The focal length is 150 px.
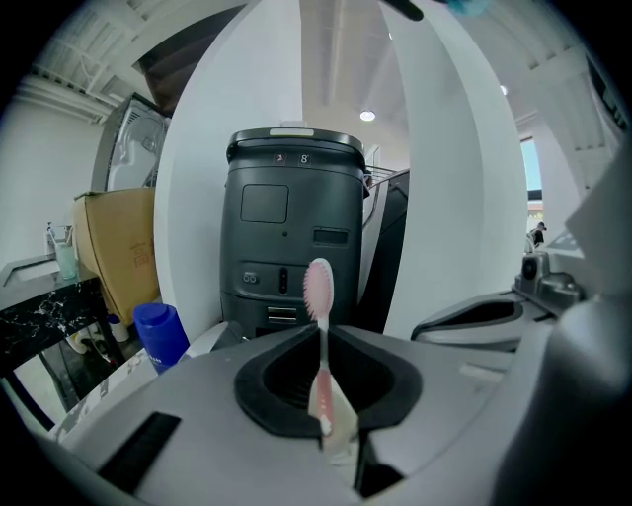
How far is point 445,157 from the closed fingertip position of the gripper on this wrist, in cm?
37.1

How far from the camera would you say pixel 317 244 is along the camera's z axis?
0.47m

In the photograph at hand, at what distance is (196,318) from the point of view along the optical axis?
0.51 m

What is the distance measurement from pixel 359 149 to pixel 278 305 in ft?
1.92

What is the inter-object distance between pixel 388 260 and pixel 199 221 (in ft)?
2.79

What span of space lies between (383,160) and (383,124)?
1.38 m

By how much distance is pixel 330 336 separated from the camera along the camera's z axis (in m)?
0.10

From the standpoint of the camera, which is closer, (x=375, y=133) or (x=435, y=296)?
(x=435, y=296)

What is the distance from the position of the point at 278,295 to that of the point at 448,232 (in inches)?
19.35

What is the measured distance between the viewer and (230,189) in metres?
0.45

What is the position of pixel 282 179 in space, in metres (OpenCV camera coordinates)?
(-0.112, -0.227, 0.435)

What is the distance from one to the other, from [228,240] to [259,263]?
0.14 metres

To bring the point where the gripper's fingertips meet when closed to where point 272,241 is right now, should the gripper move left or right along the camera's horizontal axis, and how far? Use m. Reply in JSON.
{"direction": "left", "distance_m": 0.155}

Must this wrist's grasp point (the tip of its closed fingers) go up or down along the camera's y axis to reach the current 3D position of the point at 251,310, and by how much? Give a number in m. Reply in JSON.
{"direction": "down", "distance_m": 0.160}

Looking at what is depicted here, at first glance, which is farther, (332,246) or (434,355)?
(332,246)

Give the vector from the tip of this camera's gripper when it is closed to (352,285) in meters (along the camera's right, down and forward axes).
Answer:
(0.116, 0.072, 0.428)

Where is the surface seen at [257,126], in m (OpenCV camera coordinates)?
(-0.435, -0.892, 0.829)

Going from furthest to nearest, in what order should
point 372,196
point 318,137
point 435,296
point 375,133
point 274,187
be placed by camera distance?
point 375,133
point 372,196
point 274,187
point 318,137
point 435,296

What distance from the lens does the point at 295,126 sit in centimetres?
131.6

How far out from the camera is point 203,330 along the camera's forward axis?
0.54m

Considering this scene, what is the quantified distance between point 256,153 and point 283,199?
0.632 ft

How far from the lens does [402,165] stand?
4.65 metres

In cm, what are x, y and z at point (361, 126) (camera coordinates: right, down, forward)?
(148.3, -426.8, 412.5)

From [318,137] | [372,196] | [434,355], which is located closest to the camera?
[434,355]

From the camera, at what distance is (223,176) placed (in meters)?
0.62

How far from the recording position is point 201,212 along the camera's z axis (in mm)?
522

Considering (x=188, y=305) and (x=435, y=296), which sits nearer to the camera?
(x=435, y=296)
